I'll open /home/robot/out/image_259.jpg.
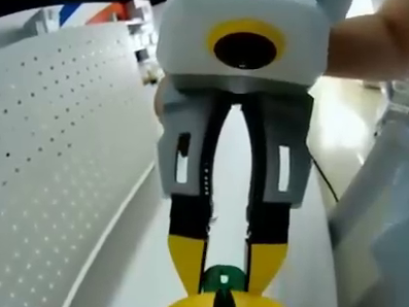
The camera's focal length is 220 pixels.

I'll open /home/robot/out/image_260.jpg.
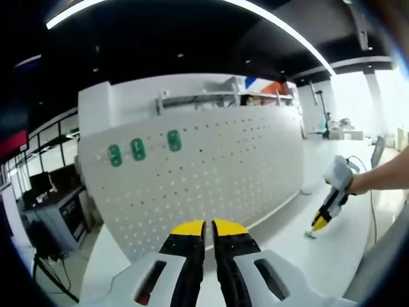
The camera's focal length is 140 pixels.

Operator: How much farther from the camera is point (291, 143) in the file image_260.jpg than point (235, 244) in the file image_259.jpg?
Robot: 14.3 cm
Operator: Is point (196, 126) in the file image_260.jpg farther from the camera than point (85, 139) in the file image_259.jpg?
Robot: no
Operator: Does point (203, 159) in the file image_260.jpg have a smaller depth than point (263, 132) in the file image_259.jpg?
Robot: no
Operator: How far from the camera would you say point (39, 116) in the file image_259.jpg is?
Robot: 25.1 cm
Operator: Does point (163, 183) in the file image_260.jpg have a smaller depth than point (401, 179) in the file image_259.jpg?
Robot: no
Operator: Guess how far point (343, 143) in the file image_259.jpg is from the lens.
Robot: 169.0 cm
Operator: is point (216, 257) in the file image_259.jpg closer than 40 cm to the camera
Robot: yes
